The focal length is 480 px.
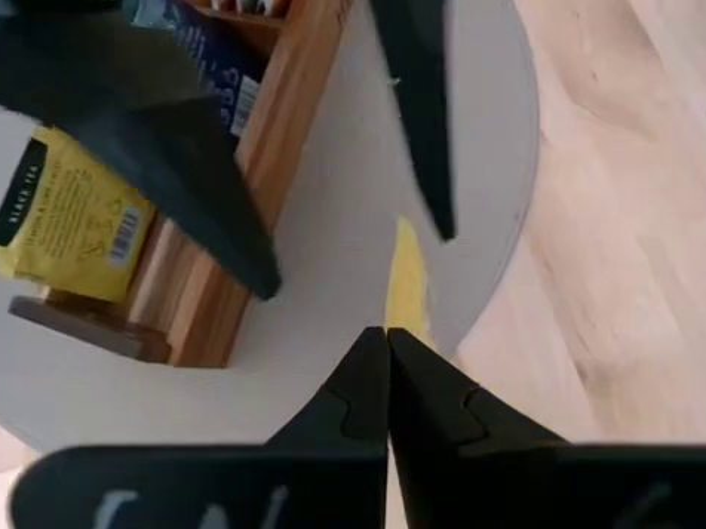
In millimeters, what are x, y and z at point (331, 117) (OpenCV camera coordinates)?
(-12, -79, 259)

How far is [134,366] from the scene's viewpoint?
0.246 meters

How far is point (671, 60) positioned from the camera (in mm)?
235

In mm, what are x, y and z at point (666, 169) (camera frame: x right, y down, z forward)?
(145, -44, 224)

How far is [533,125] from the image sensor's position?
0.783 ft

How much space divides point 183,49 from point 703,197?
0.737 ft

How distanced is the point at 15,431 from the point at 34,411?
15 millimetres

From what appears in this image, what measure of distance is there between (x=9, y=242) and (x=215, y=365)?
0.098m

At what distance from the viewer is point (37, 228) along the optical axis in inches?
7.49

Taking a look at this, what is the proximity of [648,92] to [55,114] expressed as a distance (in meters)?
0.251

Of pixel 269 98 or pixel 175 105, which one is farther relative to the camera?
pixel 269 98

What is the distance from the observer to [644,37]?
0.240 meters

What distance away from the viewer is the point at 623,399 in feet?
0.672

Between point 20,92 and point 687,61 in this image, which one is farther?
point 687,61

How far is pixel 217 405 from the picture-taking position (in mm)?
233

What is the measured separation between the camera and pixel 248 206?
122 millimetres

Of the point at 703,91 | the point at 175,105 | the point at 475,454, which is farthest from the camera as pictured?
the point at 703,91

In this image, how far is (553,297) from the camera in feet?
0.719

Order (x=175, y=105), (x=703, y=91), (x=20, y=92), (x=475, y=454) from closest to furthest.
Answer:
(x=475, y=454) → (x=20, y=92) → (x=175, y=105) → (x=703, y=91)

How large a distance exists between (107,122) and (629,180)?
0.724 ft

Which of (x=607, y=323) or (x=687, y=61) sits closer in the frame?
(x=607, y=323)

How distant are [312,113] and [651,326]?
0.192 metres

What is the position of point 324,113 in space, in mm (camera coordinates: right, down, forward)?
(-16, -82, 260)
